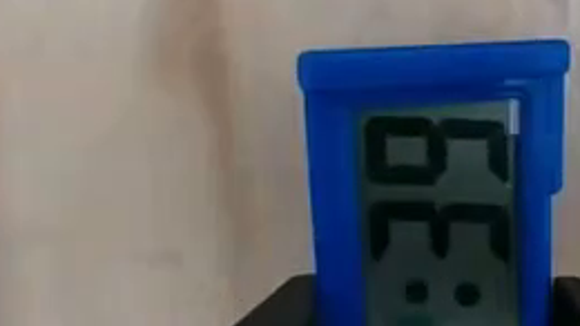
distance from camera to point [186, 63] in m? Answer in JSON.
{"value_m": 0.130}

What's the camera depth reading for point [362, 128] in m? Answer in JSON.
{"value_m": 0.097}

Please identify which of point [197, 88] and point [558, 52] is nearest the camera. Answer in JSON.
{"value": "point [558, 52]"}

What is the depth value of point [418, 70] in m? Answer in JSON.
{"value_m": 0.092}

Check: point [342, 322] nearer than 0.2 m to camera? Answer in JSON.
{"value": true}

